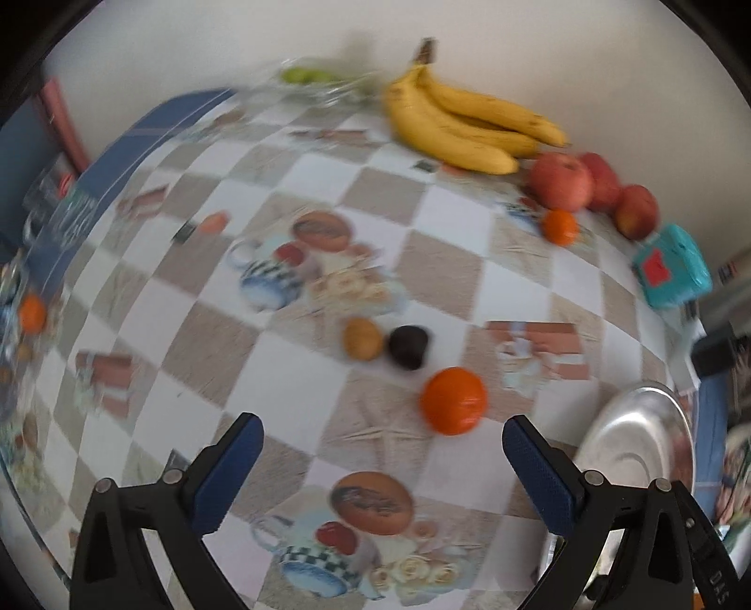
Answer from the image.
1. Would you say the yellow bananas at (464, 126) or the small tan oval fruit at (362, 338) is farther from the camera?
the yellow bananas
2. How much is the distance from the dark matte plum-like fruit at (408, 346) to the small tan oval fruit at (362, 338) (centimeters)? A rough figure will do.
3 centimeters
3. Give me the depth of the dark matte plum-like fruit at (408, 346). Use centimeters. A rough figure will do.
17 centimeters
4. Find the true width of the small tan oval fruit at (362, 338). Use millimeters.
25 millimeters
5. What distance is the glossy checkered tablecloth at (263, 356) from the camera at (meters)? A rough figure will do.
0.18 meters
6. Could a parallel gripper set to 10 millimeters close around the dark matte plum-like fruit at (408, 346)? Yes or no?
no
